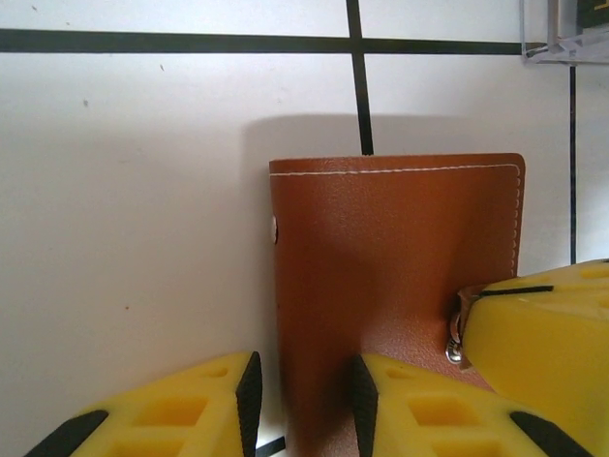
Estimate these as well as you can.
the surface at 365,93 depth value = 10.2 cm
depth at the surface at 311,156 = 9.7 cm
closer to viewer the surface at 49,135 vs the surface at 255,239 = the surface at 49,135
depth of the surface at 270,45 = 8.9 cm
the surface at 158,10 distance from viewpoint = 7.7 cm
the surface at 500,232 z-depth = 10.7 cm
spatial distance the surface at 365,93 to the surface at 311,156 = 2.4 cm
